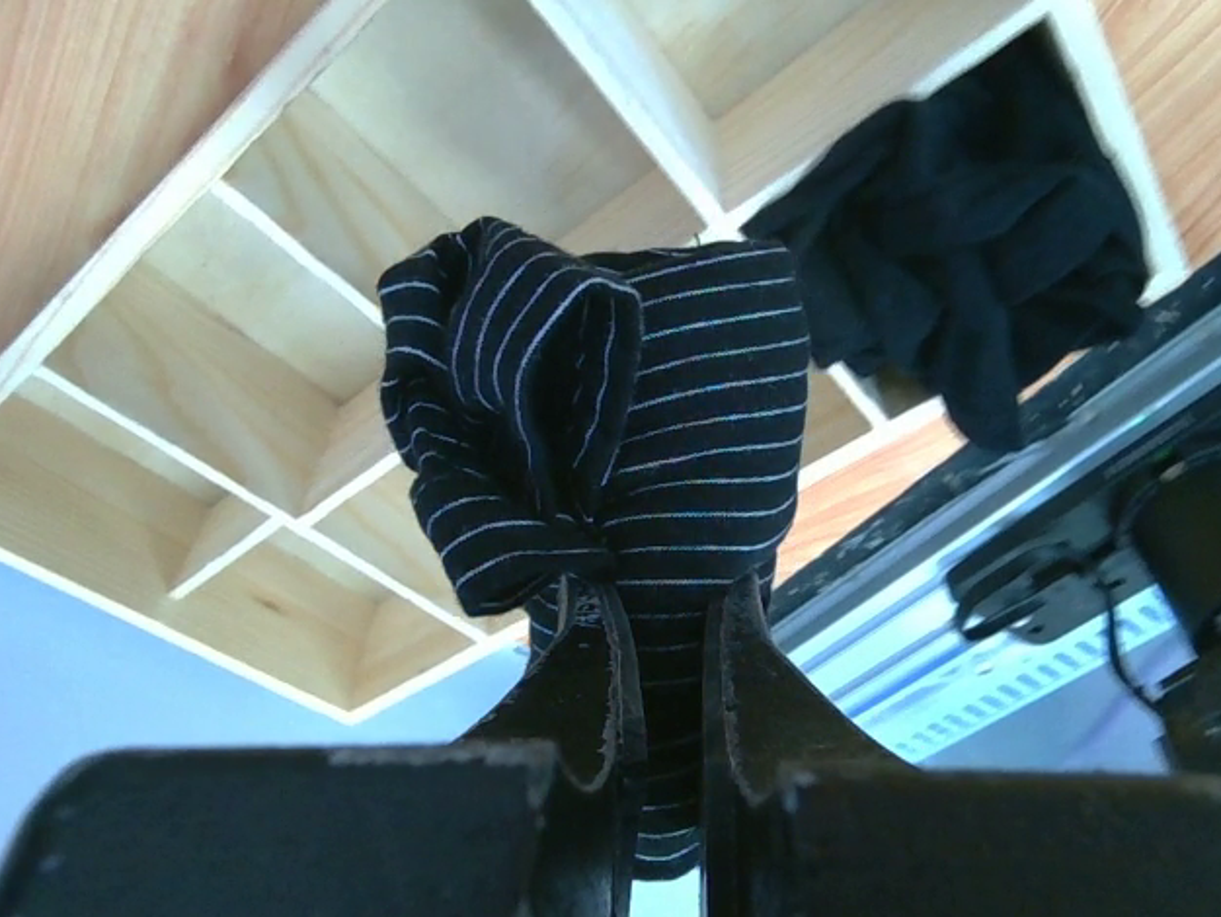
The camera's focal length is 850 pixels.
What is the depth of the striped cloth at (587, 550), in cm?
12.2
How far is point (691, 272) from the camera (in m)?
0.125
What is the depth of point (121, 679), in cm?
32.4
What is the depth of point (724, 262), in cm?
12.5
